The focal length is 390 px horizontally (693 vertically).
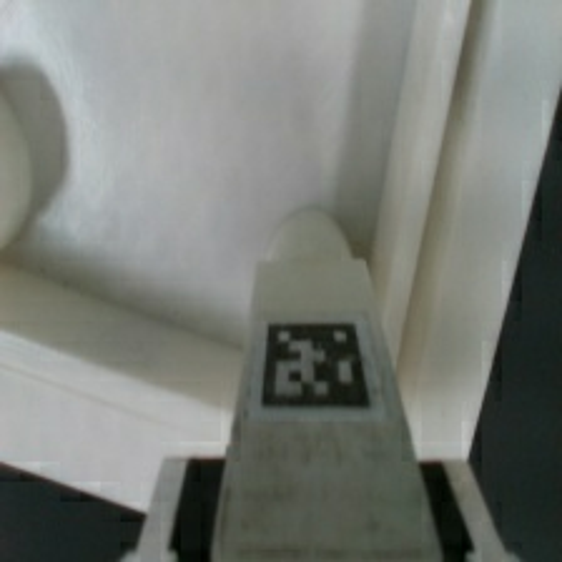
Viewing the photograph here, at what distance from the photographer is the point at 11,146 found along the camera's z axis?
0.424ft

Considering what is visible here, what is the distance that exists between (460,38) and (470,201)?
0.081 feet

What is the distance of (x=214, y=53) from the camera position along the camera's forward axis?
127 mm

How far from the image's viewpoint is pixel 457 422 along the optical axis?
4.79 inches

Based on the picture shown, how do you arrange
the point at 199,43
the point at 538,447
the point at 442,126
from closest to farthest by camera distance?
the point at 442,126 < the point at 199,43 < the point at 538,447

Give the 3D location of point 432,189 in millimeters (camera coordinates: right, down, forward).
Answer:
(41, -13, 109)

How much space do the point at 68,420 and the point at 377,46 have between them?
0.118 meters

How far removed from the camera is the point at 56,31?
126 millimetres

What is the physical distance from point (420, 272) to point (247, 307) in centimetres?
6.1

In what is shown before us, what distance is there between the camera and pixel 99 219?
13.9 cm

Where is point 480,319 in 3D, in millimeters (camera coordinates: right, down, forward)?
(57, 7, 115)

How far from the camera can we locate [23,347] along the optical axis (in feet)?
0.402

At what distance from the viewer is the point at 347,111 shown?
13.0 cm

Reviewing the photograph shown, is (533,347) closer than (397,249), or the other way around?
(397,249)

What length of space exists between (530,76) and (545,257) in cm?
5.3

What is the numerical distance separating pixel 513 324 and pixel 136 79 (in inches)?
5.49

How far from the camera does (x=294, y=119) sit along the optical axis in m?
0.131

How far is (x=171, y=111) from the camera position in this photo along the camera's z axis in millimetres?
131

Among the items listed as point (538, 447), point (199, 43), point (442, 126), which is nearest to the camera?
point (442, 126)

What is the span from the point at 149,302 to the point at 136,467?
33 millimetres

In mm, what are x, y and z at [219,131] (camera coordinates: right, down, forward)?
(-22, -27, 132)

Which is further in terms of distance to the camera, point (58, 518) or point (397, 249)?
point (58, 518)

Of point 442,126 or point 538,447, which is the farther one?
point 538,447
